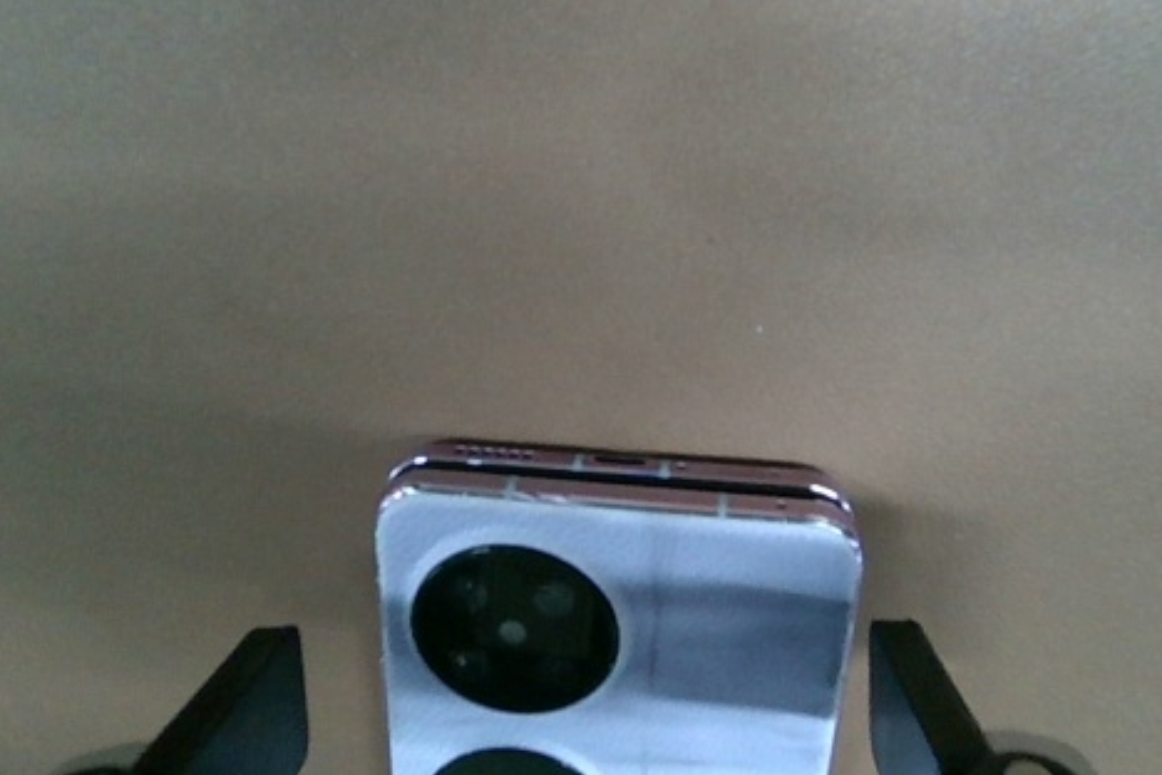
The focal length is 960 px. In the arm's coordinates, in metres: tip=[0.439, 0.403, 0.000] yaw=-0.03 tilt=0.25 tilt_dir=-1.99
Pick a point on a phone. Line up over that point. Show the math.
Phone: at (614, 627)
Where the gripper would land: (588, 639)
Error right in the picture ≈ 0.007 m
Error up in the picture ≈ 0.015 m
Picture right, in the arm's axes = (cos(yaw), sin(yaw)) = (cos(-0.03), sin(-0.03)) = (1.000, -0.030)
Picture up, in the arm's axes = (-sin(yaw), cos(yaw)) = (0.030, 1.000)
Move = error right × picture right + error up × picture up = 0.007 × (1.000, -0.030) + 0.015 × (0.030, 1.000) = (0.007, 0.015) m
Target = tip + move = (0.439, 0.403) + (0.007, 0.015) = (0.446, 0.418) m
Length of the move = √(0.007² + 0.015²) = 0.017 m
Lined up already (within 0.02 m)? 0.017 < 0.02, so yes
